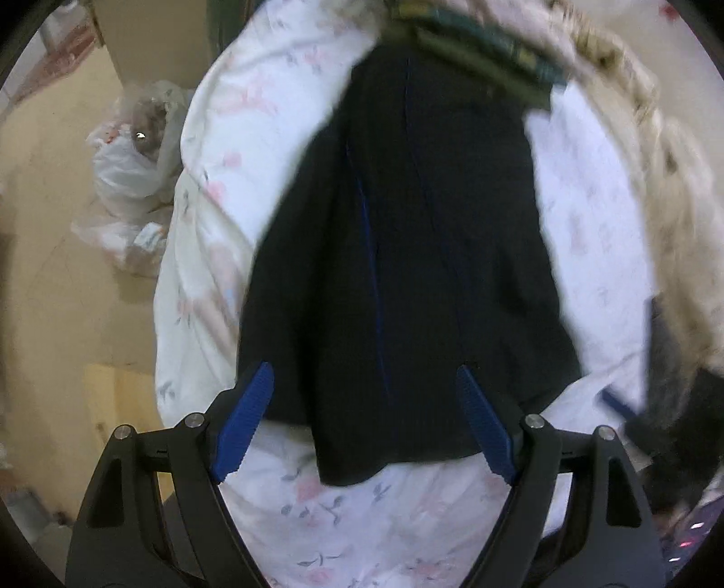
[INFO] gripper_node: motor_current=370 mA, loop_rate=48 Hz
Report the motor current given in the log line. The motor current is 370 mA.
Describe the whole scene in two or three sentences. A dark piece of clothing with thin blue lines lies spread on a white sheet with a pink floral pattern. Black gripper parts with blue tips reach in from the bottom of the view. To the left is a tan floor with some white plastic bags on it, and folded greenish fabric sits near the top of the bed.
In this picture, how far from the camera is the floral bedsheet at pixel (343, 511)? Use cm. about 15.9 centimetres
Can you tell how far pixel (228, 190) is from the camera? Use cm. about 17.0 centimetres
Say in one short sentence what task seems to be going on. The gripper seems to be handling or folding a dark garment laid out on a bed.
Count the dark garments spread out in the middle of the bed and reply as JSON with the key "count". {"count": 1}
